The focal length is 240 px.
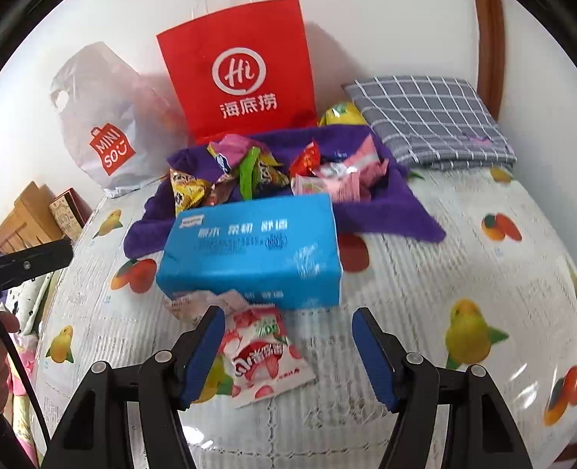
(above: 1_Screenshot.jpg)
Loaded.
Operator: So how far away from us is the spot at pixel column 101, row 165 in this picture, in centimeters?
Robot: approx. 34.4 cm
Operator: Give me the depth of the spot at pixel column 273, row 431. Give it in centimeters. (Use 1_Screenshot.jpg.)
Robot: approx. 12.8 cm
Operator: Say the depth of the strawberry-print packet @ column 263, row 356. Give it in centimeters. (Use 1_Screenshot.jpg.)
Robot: approx. 15.5 cm
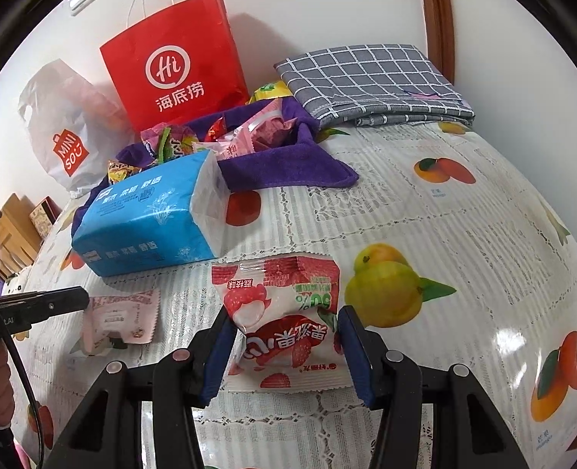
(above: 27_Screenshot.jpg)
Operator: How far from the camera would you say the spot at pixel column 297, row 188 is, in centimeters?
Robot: approx. 22.5 cm
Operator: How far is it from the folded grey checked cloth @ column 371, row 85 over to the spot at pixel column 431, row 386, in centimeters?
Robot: approx. 42.9 cm
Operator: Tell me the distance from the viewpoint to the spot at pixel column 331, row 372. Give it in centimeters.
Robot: approx. 10.6 cm
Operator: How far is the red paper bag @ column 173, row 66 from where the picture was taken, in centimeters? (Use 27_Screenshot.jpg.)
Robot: approx. 28.8 cm
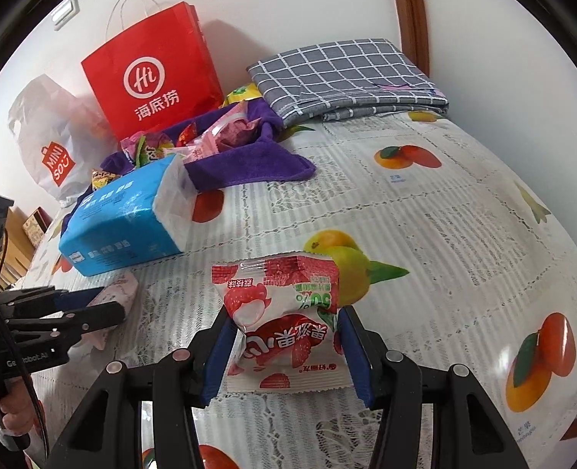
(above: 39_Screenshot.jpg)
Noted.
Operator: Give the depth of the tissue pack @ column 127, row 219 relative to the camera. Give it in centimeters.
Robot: approx. 15.8 cm
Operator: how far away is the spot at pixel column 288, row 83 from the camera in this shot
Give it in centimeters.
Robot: approx. 34.4 cm
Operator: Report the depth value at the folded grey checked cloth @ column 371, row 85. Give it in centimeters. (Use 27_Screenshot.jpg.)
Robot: approx. 33.4 cm
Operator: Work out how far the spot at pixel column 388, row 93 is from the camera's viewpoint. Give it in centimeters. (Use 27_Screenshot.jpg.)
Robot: approx. 32.0 cm
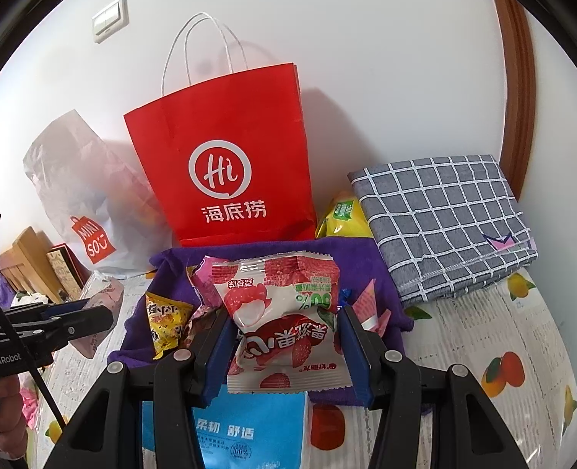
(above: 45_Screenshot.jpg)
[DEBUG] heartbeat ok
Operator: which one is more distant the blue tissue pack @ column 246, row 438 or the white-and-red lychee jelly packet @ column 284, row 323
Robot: the blue tissue pack
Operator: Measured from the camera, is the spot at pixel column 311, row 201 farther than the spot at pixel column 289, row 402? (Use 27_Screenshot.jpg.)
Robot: yes
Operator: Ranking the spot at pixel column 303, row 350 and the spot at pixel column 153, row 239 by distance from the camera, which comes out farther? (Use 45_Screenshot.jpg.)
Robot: the spot at pixel column 153, row 239
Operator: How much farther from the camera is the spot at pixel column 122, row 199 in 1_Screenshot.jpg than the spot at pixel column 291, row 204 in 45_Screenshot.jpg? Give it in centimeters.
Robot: 7.9 cm
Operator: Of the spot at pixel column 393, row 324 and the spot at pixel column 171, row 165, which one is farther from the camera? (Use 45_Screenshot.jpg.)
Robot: the spot at pixel column 171, row 165
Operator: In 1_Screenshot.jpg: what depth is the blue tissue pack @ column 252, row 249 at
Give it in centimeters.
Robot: approx. 17.5 cm
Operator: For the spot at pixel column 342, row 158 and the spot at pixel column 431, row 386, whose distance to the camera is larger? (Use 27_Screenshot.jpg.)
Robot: the spot at pixel column 342, row 158
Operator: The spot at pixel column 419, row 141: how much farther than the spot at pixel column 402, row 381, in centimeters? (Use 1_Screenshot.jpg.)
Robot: approx. 24.2 cm
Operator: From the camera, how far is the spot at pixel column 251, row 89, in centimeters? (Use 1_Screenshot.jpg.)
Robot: approx. 32.4 cm
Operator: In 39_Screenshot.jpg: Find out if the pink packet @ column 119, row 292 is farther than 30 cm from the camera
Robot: no
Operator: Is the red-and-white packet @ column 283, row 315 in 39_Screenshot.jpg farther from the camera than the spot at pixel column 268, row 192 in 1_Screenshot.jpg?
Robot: no
